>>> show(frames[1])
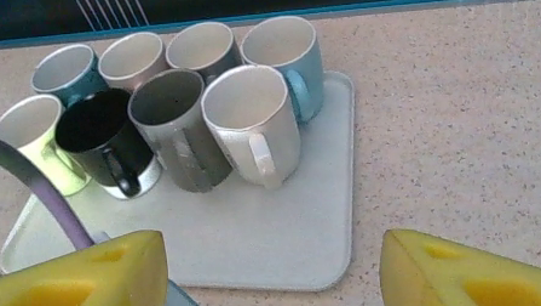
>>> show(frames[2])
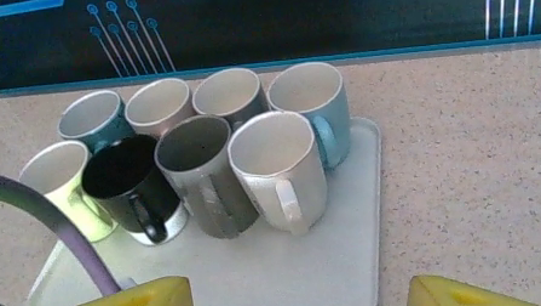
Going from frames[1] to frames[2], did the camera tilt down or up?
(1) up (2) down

(1) up

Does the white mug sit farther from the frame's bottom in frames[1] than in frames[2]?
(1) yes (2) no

(1) yes

